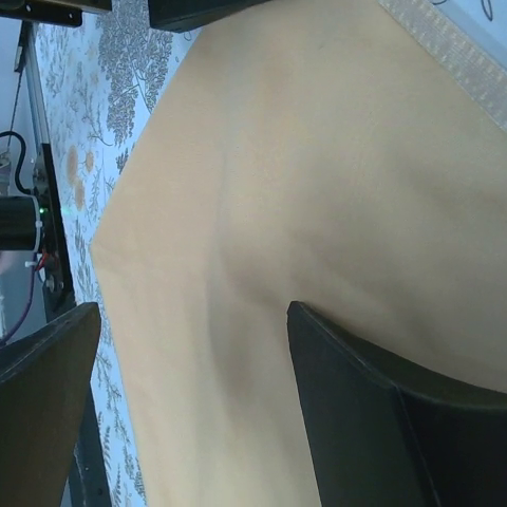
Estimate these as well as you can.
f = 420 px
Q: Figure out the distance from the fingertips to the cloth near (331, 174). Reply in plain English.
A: 6.7 centimeters.
